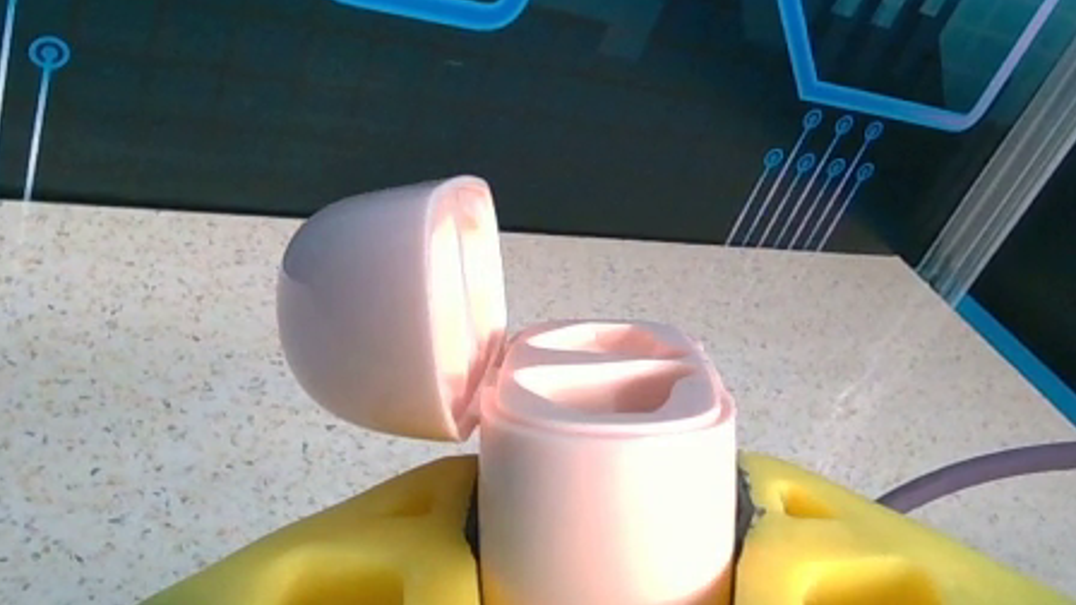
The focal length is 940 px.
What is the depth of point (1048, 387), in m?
0.81
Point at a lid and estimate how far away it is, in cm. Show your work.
Position in the image: (390, 296)
Edges: (377, 192), (408, 435)
Span in pixels = √((408 - 377)² + (435 - 192)²) = 245 px
Physical span ≈ 2.2 cm
Depth = focal length · physical span / span in pixels = 940 · 2.2 / 245 = 8.4 cm
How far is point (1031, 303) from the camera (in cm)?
86.6
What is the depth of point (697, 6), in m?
0.62
